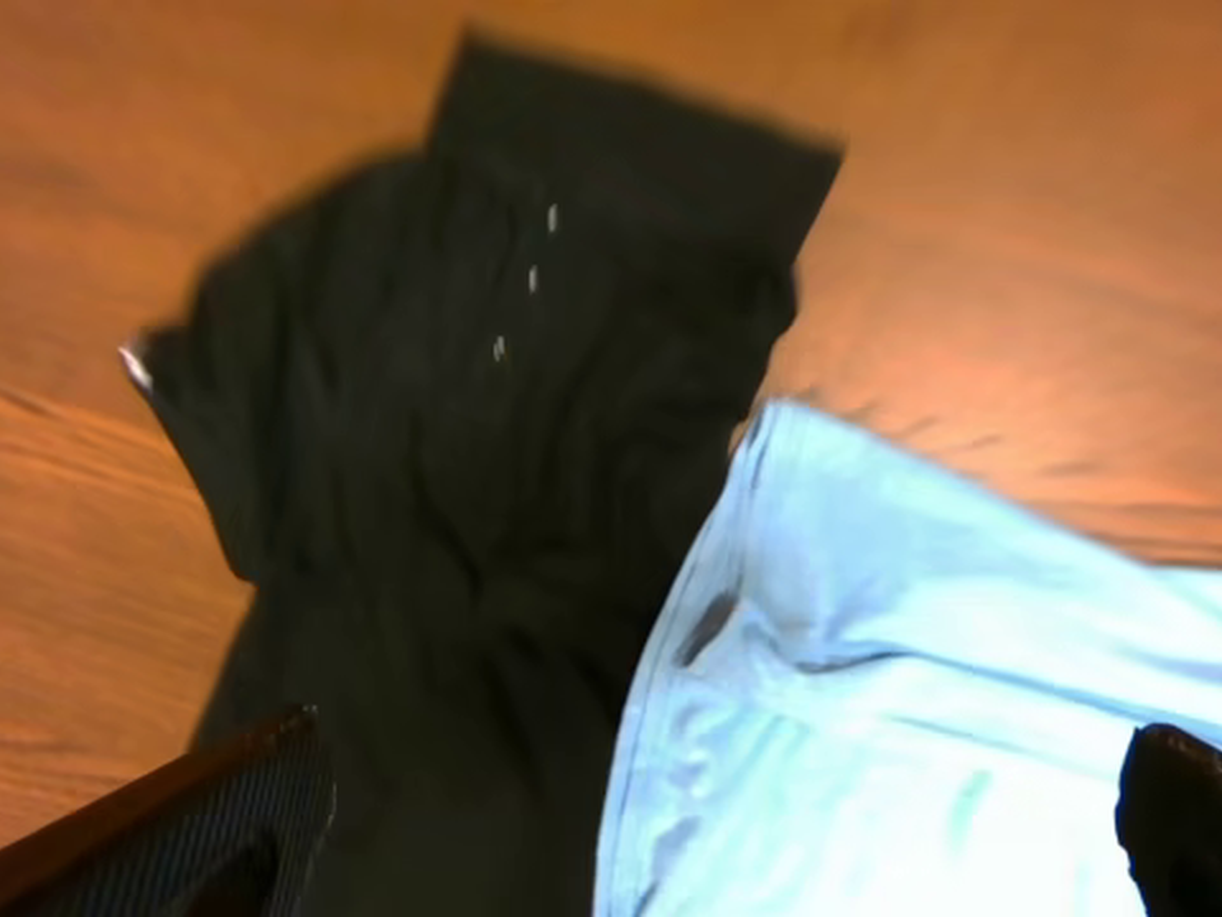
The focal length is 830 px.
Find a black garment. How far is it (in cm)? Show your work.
Location: (459, 368)
Edges: (151, 386), (676, 568)
Size in the image = sqrt((676 - 151)^2 + (568 - 386)^2) = 556 px
Actual size ≈ 27.0 cm
Distance from the camera = focal length * actual size / size in the image = 830 * 27.0 / 556 = 40.3 cm
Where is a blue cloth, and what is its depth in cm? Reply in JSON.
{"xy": [917, 653], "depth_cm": 41.6}
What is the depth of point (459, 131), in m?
0.42
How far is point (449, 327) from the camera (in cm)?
41.4
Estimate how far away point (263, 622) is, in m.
0.41
